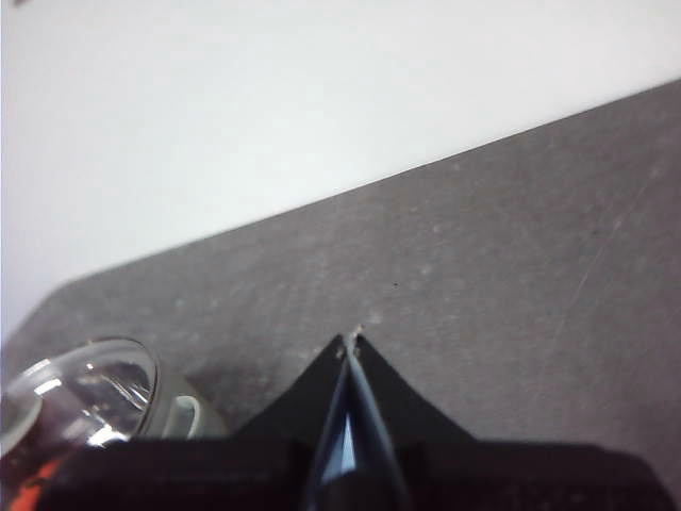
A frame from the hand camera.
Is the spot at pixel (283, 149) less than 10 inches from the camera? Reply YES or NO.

NO

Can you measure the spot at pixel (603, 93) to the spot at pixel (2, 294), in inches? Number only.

48.6

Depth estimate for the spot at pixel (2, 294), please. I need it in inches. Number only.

41.8

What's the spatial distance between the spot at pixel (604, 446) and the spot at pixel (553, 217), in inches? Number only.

11.0

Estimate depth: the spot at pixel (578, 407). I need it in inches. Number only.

14.7

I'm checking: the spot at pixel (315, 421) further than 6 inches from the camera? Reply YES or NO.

NO

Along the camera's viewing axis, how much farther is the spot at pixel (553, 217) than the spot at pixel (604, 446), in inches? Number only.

8.2

